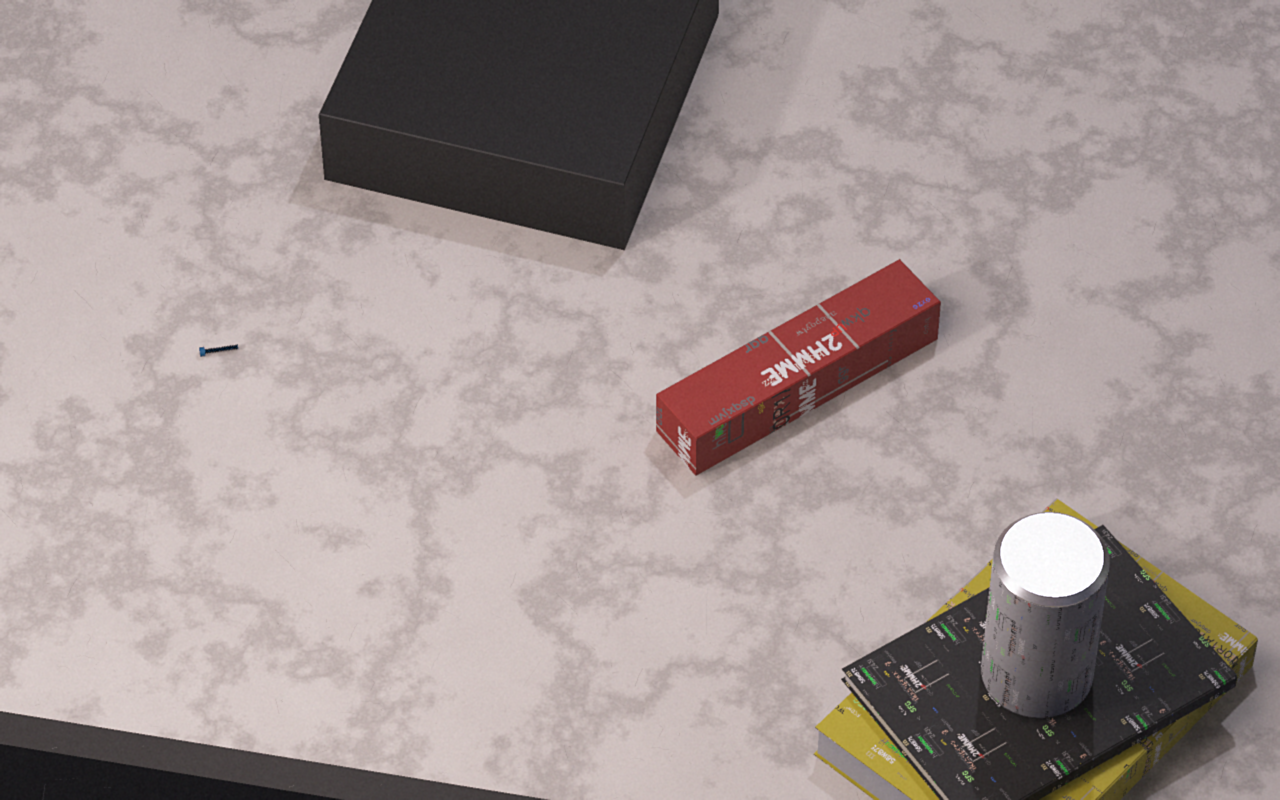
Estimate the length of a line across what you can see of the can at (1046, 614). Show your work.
Actual size ~ 6.4 cm
Edges: (988, 606), (1100, 623)
Size in pixels = sqrt((1100 - 988)**2 + (623 - 606)**2) = 113 px
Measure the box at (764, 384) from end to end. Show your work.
Actual size ~ 19.6 cm
Edges: (665, 441), (930, 291)
Size in pixels = sqrt((930 - 665)**2 + (441 - 291)**2) = 305 px
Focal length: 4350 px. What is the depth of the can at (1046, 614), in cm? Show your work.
Depth = focal length * actual size / size in pixels = 4350 * 6.4 / 113 = 246.4 cm
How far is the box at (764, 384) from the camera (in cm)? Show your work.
Depth = focal length * actual size / size in pixels = 4350 * 19.6 / 305 = 279.5 cm
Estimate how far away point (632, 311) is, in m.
2.79
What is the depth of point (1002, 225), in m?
2.83
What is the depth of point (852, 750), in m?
2.55
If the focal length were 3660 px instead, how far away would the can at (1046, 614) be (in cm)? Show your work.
Depth = focal length * actual size / size in pixels = 3660 * 6.4 / 113 = 207.3 cm
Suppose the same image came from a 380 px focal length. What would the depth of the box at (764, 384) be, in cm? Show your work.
Depth = focal length * actual size / size in pixels = 380 * 19.6 / 305 = 24.4 cm
